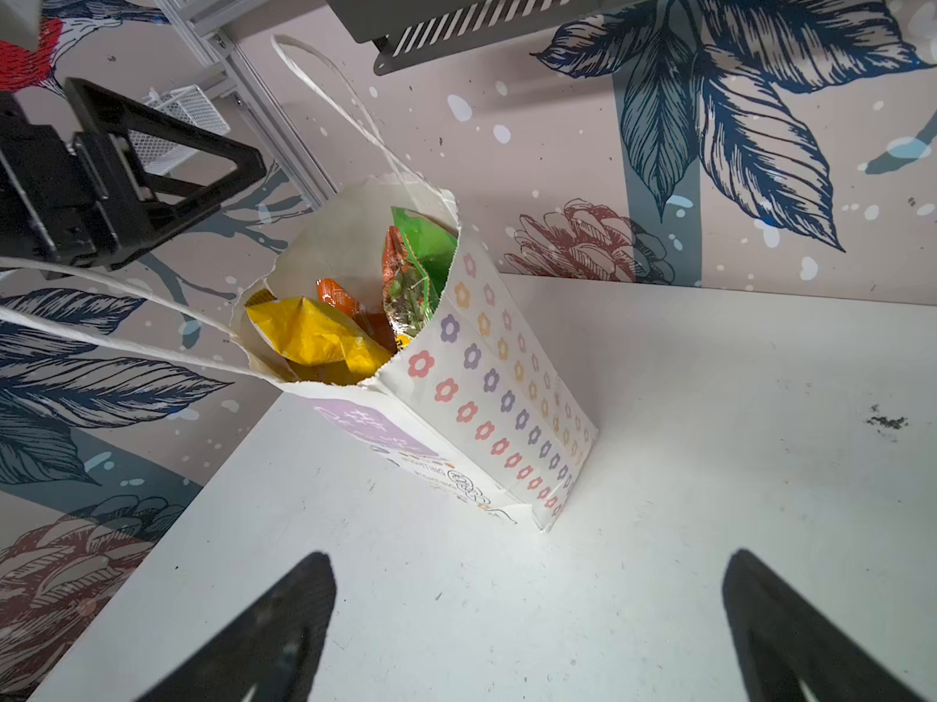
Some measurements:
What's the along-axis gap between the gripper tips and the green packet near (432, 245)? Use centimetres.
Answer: 24.4 cm forward.
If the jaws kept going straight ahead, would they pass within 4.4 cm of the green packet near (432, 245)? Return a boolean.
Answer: False
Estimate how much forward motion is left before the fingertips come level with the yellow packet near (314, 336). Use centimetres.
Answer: About 19.0 cm along the axis.
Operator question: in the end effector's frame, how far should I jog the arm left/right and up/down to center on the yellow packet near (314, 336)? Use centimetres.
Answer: Shift 15.4 cm to the left and 3.2 cm down.
